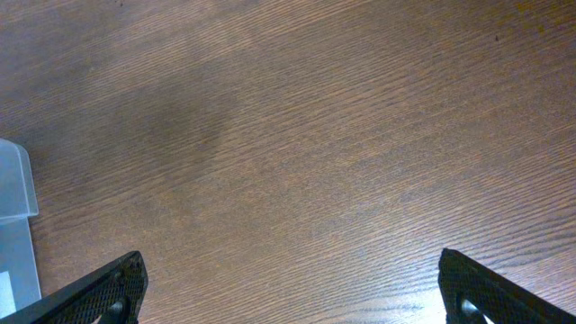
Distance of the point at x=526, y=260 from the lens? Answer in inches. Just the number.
9.5
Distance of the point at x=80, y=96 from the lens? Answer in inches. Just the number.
11.1
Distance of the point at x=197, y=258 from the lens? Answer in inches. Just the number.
10.0
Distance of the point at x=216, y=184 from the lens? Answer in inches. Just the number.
10.3
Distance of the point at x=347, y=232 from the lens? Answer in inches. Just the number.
9.9
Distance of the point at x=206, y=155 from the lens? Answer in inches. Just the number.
10.5
